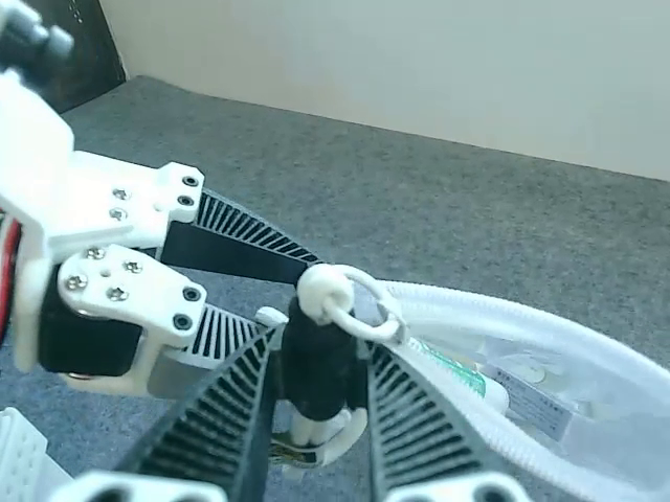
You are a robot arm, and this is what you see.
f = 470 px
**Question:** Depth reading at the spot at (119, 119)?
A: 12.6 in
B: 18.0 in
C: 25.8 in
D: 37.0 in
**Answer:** C

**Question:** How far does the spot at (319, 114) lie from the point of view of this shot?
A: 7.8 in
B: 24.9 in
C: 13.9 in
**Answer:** B

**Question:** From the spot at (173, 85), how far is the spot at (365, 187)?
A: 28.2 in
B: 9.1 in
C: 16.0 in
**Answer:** C

